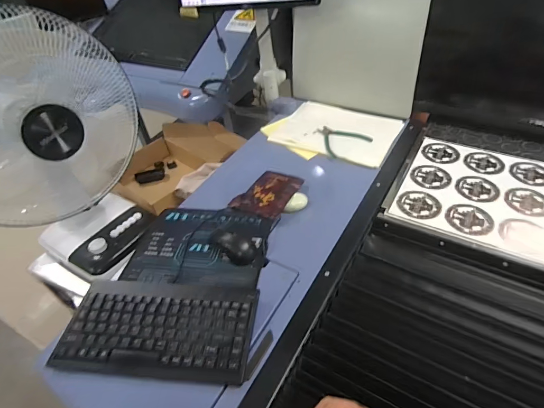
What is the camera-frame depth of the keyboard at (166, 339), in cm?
54.9
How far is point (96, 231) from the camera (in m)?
0.979
